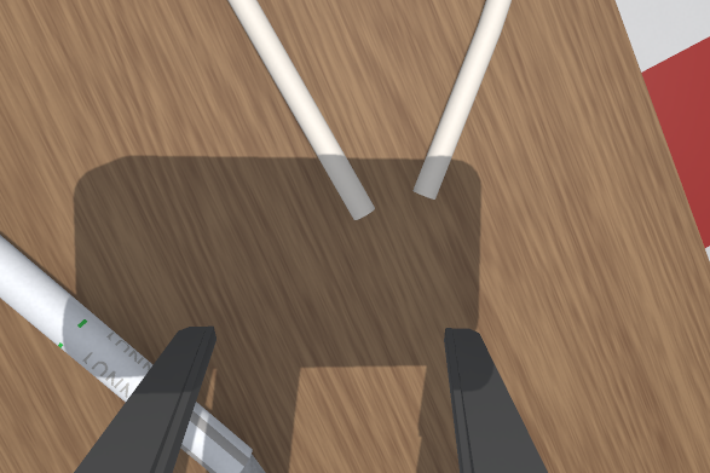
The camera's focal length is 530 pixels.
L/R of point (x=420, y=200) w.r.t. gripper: right
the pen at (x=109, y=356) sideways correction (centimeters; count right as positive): -4.6
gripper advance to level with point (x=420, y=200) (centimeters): 2.3
